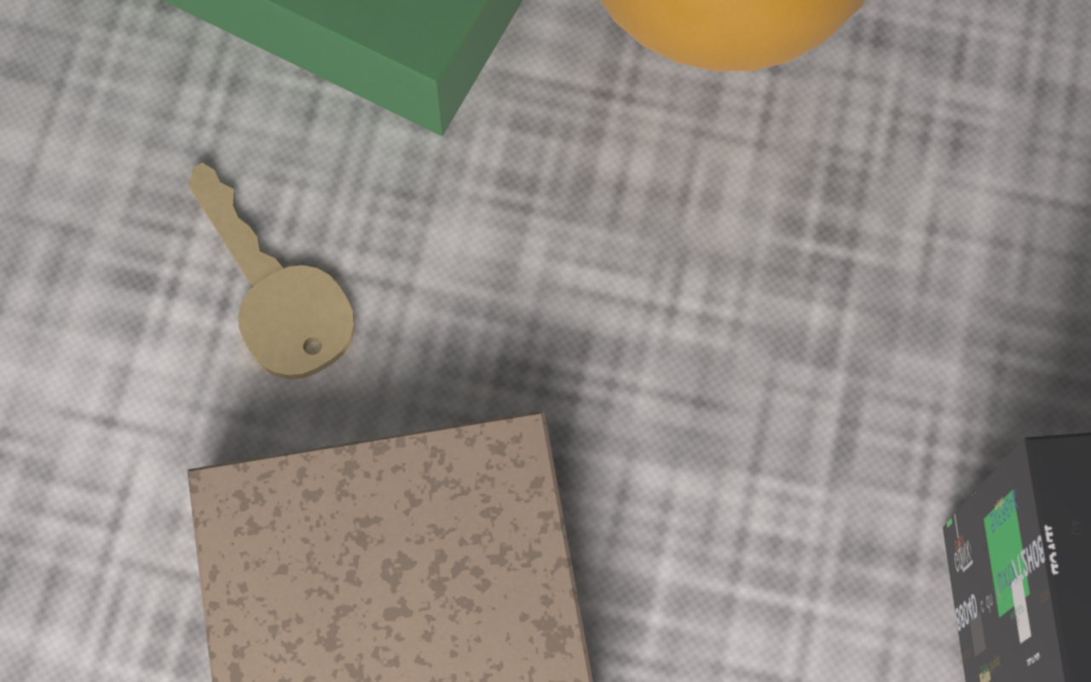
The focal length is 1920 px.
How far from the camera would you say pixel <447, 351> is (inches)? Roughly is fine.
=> 16 inches.
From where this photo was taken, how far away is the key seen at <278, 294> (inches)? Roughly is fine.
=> 16 inches.
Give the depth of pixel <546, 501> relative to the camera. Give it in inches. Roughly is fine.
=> 15 inches.
